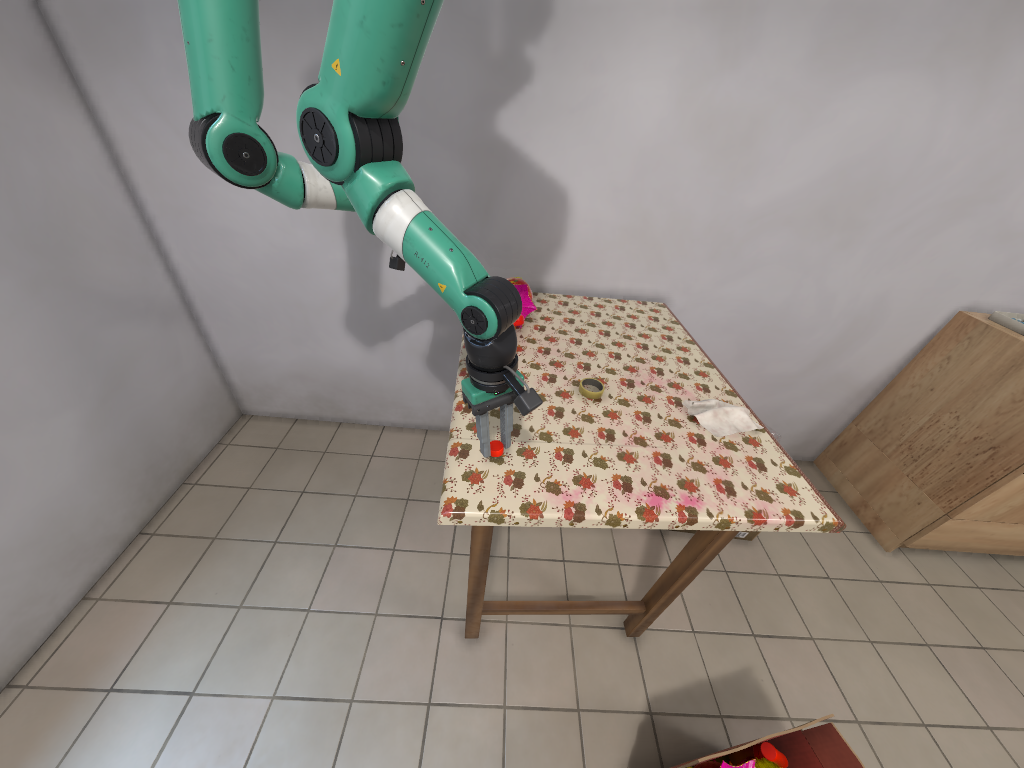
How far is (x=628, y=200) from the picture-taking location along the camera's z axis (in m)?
1.08

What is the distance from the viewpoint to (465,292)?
40.4 centimetres

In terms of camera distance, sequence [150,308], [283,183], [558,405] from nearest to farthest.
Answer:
[283,183]
[558,405]
[150,308]

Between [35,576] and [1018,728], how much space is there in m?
2.75

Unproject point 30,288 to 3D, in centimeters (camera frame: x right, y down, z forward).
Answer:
(-116.8, -23.2, 87.1)

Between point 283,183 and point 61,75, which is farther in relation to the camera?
point 61,75

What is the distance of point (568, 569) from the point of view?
4.131 ft

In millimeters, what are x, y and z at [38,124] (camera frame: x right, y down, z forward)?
(-1133, -621, 859)

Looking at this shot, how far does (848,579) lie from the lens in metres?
1.34

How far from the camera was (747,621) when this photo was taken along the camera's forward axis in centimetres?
118.8

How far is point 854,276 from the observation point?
1.21 meters

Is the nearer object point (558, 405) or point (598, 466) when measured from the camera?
point (598, 466)

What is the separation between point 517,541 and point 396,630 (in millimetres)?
468

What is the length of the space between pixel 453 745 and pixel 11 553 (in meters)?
1.19

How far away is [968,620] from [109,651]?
2.71 meters

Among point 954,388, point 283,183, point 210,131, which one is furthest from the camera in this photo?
point 954,388

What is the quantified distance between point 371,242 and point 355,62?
3.044 feet

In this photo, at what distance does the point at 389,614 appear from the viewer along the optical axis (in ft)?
3.60

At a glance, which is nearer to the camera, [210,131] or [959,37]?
[210,131]

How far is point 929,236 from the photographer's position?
112.9cm

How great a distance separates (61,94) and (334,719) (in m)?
1.71

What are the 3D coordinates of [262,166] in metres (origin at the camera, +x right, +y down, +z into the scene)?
(-0.346, -0.302, 0.498)

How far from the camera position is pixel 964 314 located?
126.7 centimetres
